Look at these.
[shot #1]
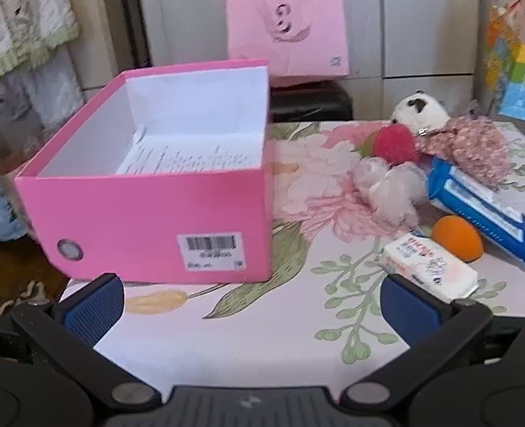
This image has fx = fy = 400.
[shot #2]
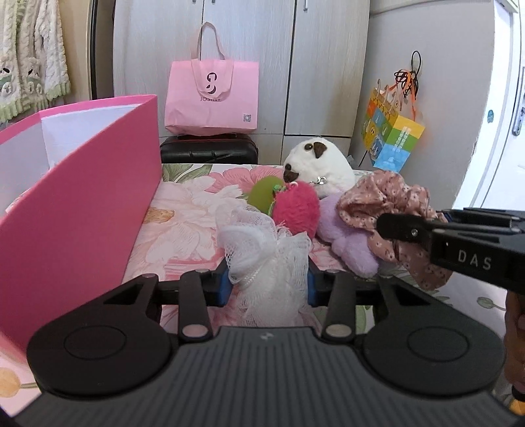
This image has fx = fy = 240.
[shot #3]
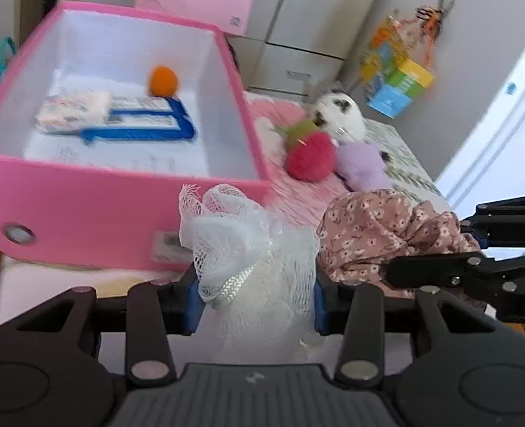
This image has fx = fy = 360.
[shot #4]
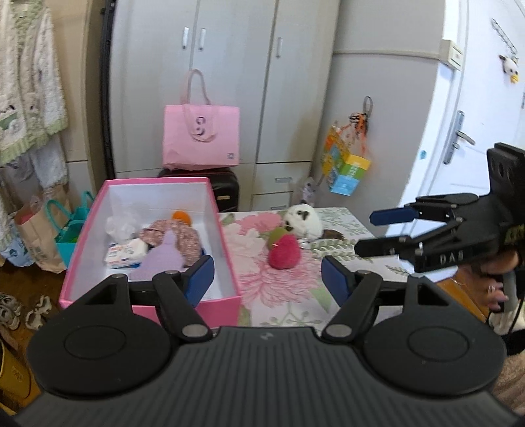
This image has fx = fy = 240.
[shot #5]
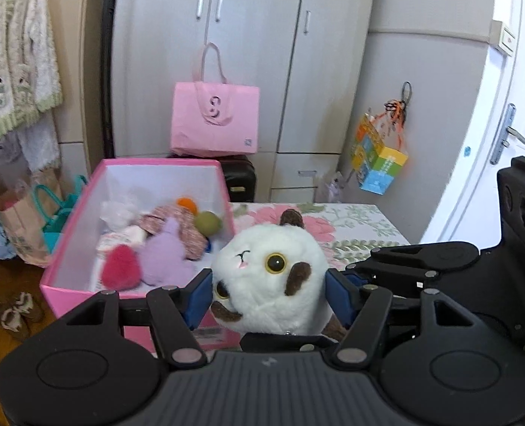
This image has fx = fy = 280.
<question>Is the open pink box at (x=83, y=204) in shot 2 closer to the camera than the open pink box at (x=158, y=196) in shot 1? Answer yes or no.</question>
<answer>Yes.</answer>
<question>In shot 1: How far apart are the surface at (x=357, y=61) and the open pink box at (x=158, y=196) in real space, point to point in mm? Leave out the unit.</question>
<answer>1031</answer>
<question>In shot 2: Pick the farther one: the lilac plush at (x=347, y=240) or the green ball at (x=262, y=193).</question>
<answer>green ball</answer>
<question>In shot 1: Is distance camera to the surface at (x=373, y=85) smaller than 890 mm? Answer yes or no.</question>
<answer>No.</answer>
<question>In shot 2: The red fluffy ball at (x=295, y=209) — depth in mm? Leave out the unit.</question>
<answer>187</answer>
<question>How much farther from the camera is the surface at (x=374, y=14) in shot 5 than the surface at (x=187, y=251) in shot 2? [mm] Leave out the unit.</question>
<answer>781</answer>
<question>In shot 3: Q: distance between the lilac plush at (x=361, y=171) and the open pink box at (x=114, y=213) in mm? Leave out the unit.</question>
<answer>322</answer>
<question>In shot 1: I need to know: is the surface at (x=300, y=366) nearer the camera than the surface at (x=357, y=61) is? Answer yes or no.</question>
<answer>Yes.</answer>
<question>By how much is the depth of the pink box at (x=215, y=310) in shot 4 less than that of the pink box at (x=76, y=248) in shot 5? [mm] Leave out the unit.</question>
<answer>55</answer>
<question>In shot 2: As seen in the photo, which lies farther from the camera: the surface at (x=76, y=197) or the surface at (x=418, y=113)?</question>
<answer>surface at (x=418, y=113)</answer>
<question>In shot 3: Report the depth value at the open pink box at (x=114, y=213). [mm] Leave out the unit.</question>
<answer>214</answer>
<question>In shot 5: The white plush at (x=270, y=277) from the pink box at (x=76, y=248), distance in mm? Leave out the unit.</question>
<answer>281</answer>
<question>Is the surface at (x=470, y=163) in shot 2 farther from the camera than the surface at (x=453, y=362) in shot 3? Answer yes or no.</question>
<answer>Yes.</answer>
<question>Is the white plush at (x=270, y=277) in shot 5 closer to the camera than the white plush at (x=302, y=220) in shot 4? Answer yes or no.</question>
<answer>Yes.</answer>
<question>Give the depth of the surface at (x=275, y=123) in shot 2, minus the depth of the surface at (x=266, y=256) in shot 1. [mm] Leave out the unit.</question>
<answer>665</answer>
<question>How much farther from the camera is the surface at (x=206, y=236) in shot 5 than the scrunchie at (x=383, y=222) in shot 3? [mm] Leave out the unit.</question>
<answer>227</answer>
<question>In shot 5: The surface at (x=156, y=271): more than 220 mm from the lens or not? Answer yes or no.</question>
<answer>Yes.</answer>
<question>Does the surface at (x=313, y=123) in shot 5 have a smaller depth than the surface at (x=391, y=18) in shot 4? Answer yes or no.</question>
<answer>No.</answer>
